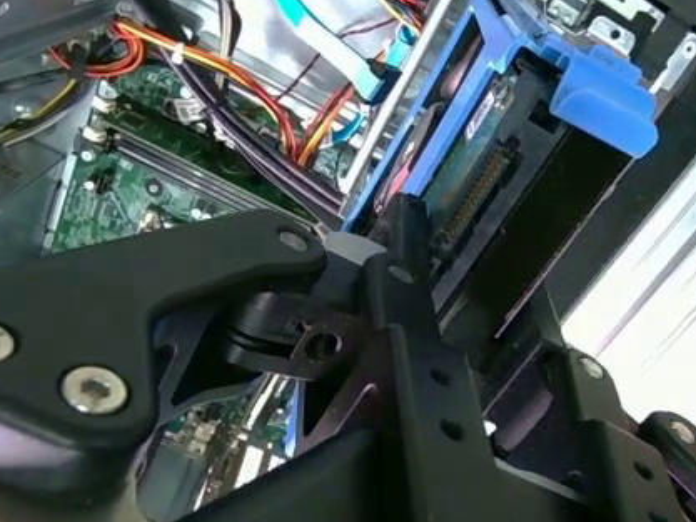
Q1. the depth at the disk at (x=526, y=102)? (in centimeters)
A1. Its depth is about 12.7 cm.

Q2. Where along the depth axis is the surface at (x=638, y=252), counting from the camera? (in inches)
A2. 17.3 in.

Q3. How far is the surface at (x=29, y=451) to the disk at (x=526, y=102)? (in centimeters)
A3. Around 10.3 cm.

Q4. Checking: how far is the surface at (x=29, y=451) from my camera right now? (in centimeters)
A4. Approximately 6.5 cm.

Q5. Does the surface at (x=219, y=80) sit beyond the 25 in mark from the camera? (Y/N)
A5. N

